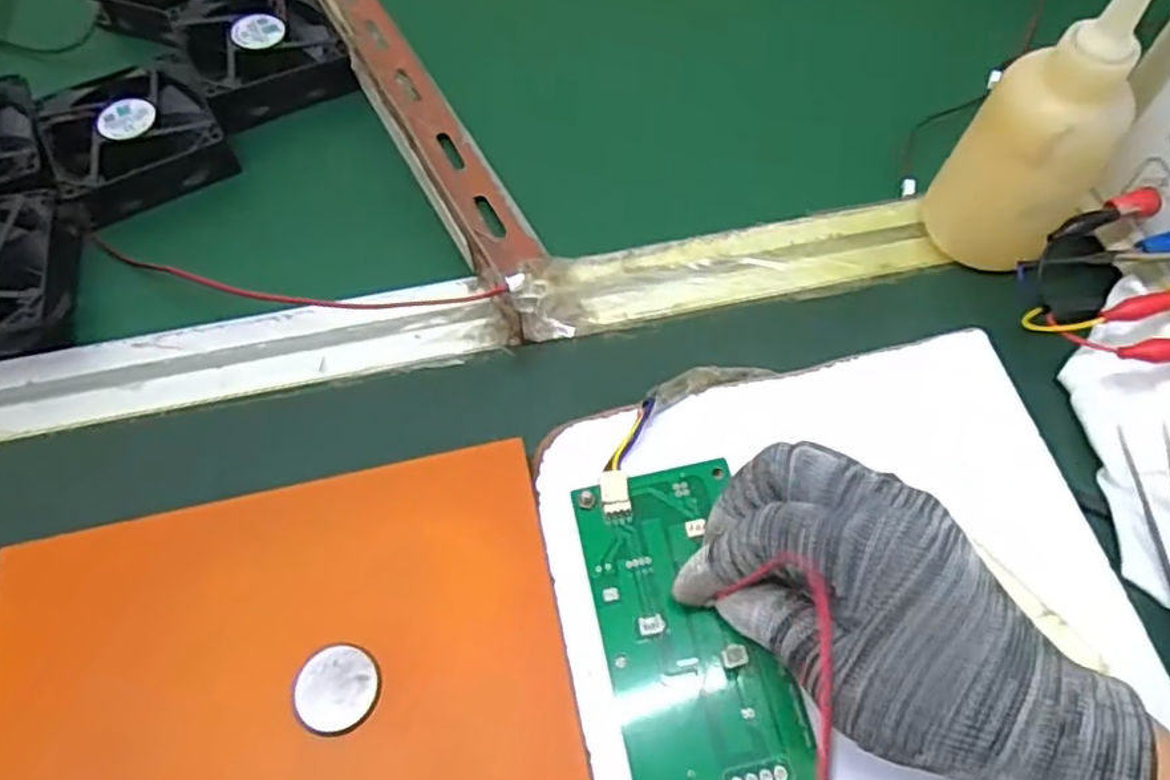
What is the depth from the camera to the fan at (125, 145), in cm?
42.6
